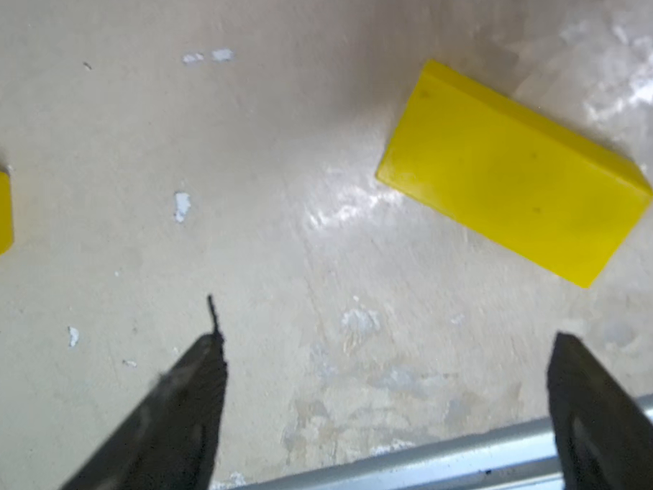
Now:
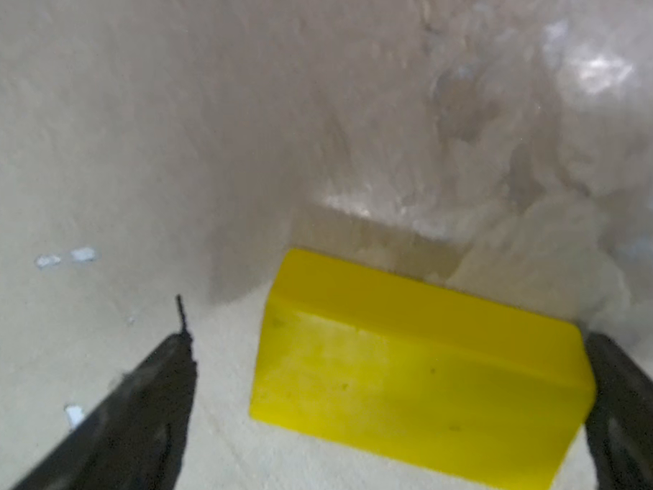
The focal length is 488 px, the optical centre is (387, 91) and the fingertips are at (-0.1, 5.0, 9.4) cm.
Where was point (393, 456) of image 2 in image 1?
[479, 230]
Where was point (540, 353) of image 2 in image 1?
[607, 160]
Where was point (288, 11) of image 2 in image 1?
out of view
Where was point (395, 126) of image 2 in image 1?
out of view
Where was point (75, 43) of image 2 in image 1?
out of view
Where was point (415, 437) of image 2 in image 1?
[503, 214]
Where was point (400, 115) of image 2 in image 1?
out of view
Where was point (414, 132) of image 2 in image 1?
out of view
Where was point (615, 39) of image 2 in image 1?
out of view
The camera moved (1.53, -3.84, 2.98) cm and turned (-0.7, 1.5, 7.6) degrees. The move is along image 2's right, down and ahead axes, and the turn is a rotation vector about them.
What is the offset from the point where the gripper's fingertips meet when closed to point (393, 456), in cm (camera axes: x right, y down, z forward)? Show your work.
Same point in image 1: (479, 230)
Lens distortion: small
Without the rotation = (479, 230) rotated by (0.7, -1.5, -7.6) degrees = (483, 210)
Disparity in y = 210 - 456 = -246 px
Pixels from centre = 210 - 91 = 119 px
Depth = (focal length * move down - pixels from centre * move ahead) / disparity = (488 * (-3.84) - 119 * 2.98) / (-246) = (-1873.92 - 354.62) / (-246) = -2228.54 / (-246) = 9.1 cm
Right of the camera ~ 0.1 cm
Down from the camera ~ 6.4 cm
From the fingertips = (right, down, depth) - fingertips = (0.1, 6.4, 9.1) - (-0.1, 5.0, 9.4) = (0.2, 1.4, -0.3) cm
Would the fingertips close on that exact spot? yes
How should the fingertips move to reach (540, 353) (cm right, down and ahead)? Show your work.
Same point in image 1: (607, 160)
Lens distortion: small
Without the rotation = (607, 160) rotated by (0.7, -1.5, -7.6) degrees = (598, 125)
Disparity in y = 125 - 353 = -228 px
Pixels from centre = 125 - 91 = 34 px
Depth = (focal length * move down - pixels from centre * move ahead) / disparity = (488 * (-3.84) - 34 * 2.98) / (-228) = (-1873.92 - 101.32) / (-228) = -1975.24 / (-228) = 8.7 cm
Right of the camera ~ 2.7 cm
Down from the camera ~ 4.3 cm
From the fingertips = (right, down, depth) - fingertips = (2.7, 4.3, 8.7) - (-0.1, 5.0, 9.4) = (2.8, -0.7, -0.7) cm
Would the fingertips close on that exact spot? maybe
